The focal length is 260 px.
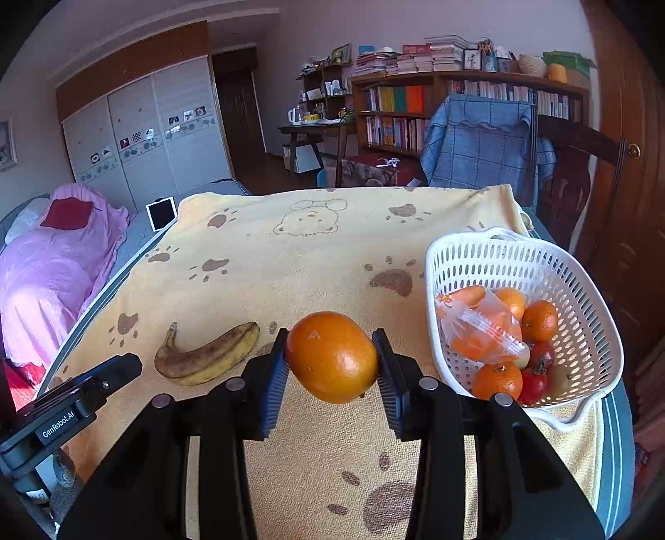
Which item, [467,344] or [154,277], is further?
[154,277]

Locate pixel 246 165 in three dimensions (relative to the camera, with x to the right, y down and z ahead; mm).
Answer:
(-1538, -1978, 4256)

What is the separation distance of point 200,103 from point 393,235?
363.6 centimetres

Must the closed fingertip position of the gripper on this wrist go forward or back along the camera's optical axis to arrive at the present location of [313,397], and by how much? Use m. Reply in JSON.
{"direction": "forward", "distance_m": 0.056}

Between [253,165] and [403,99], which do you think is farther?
[253,165]

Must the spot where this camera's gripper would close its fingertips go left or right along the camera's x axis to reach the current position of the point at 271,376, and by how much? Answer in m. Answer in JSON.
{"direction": "left", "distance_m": 0.021}

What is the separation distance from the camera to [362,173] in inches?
57.92

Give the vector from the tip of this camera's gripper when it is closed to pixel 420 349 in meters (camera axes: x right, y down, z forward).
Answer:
(0.077, 0.030, 0.074)

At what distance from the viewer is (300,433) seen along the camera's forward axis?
0.162 meters

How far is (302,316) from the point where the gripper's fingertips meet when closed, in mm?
124

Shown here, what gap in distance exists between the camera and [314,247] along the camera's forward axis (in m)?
0.336

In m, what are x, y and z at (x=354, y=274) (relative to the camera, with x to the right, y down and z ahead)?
(0.028, 0.002, 0.285)

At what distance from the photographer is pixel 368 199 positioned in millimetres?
416

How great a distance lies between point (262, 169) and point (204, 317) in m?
4.040

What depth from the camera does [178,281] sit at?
314 millimetres

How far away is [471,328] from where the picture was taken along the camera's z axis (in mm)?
144

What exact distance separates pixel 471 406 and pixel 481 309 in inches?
4.00

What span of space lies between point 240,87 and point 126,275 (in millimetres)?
5223

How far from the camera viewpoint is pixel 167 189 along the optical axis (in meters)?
2.916

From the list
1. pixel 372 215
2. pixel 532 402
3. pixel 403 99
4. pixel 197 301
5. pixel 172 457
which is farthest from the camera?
pixel 403 99

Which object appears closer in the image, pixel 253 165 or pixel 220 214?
pixel 220 214

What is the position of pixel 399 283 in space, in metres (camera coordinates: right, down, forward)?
(0.073, 0.012, 0.262)

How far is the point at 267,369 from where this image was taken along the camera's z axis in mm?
85

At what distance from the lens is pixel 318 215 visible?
0.398m

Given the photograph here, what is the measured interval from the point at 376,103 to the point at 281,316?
189.2 centimetres

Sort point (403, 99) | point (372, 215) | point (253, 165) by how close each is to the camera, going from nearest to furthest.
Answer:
1. point (372, 215)
2. point (403, 99)
3. point (253, 165)

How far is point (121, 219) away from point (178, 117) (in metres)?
1.843
